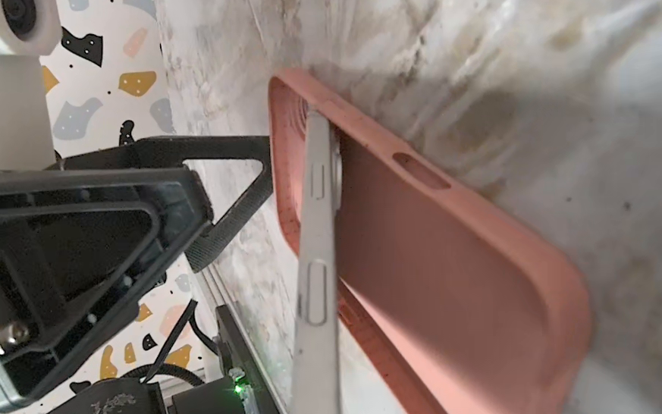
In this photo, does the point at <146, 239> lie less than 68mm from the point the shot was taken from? no
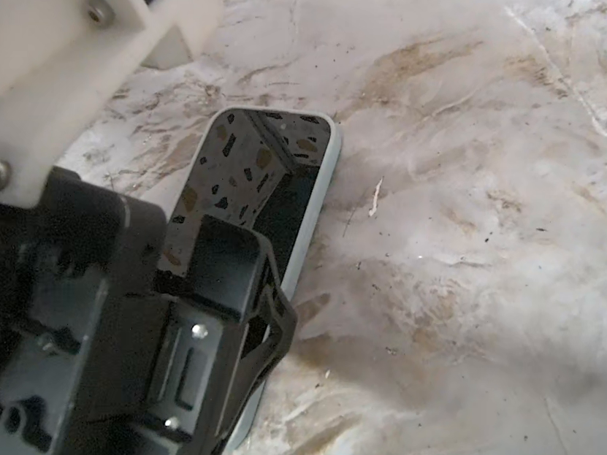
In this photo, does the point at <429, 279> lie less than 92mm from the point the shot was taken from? no
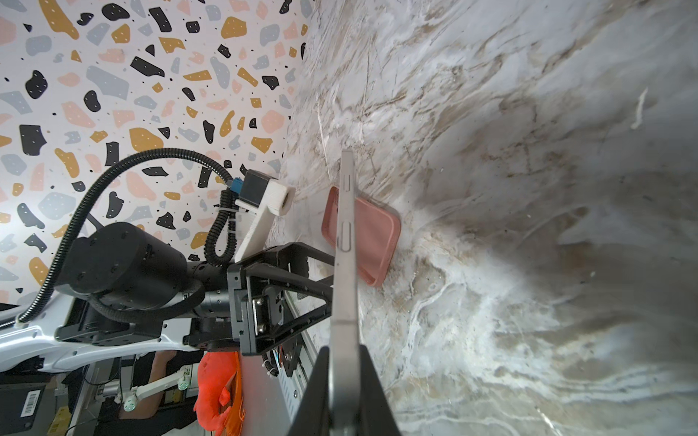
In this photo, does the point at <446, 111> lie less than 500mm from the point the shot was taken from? yes
